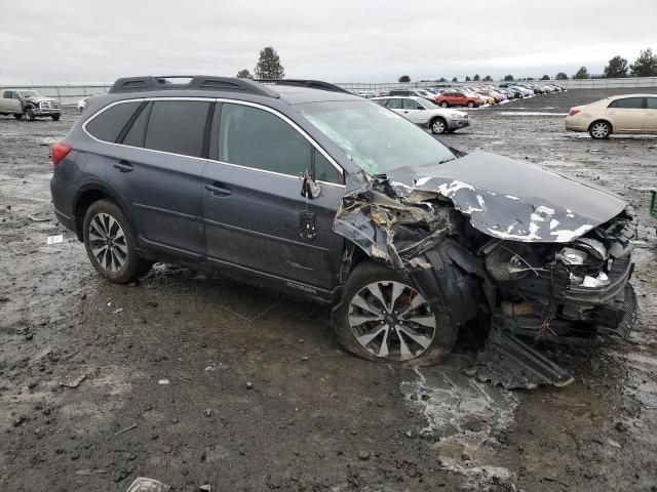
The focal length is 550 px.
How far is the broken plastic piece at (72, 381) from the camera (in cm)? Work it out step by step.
Edges: (60, 385), (87, 375)
Real span ~ 18.9 cm
Apparent span = sqrt((87 - 60)**2 + (385 - 375)**2) = 29 px
Depth = focal length * real span / apparent span = 550 * 18.9 / 29 = 358.4 cm
